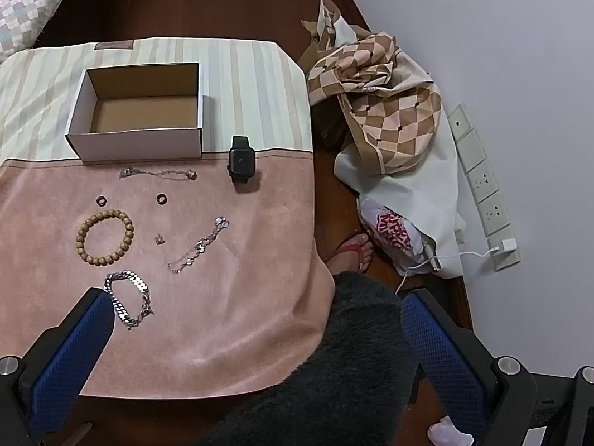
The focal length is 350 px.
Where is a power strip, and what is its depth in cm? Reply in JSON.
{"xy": [483, 188], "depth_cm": 75.5}
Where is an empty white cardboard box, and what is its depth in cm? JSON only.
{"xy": [134, 144], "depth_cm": 43.8}
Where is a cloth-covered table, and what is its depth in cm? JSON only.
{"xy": [9, 238], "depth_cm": 39.4}
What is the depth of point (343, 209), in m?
0.977
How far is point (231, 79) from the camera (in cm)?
55.6
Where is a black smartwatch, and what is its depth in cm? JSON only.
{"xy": [241, 158], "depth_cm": 43.9}
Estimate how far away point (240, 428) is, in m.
0.308
